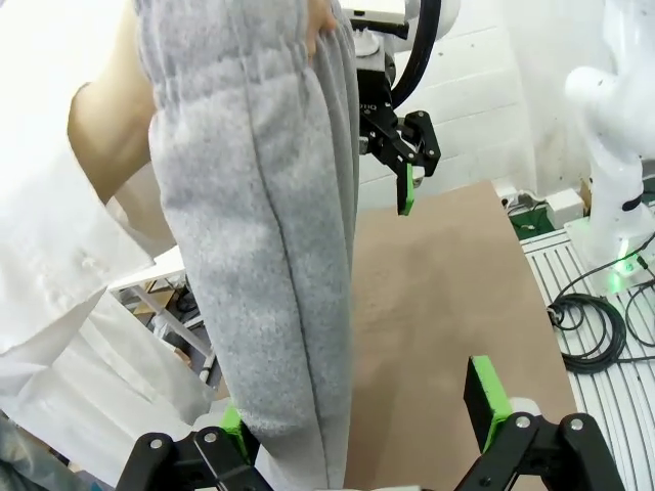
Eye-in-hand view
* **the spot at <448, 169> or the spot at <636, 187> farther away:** The spot at <448, 169>.
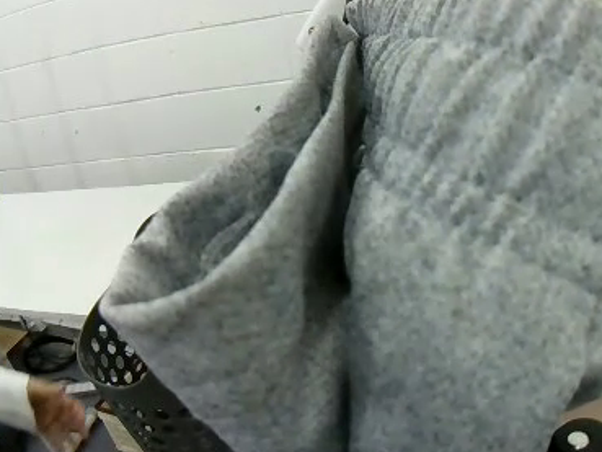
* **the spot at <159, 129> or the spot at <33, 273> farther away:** The spot at <159, 129>.
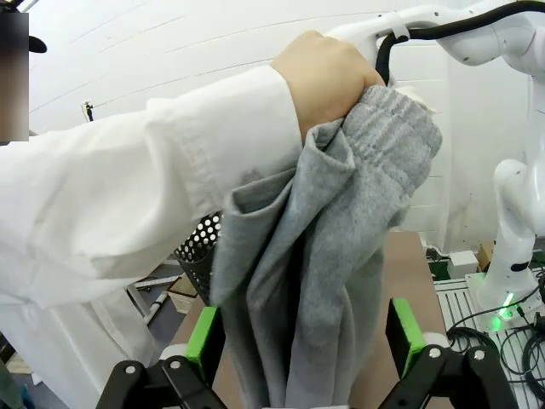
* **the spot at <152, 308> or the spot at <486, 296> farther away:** The spot at <152, 308>.
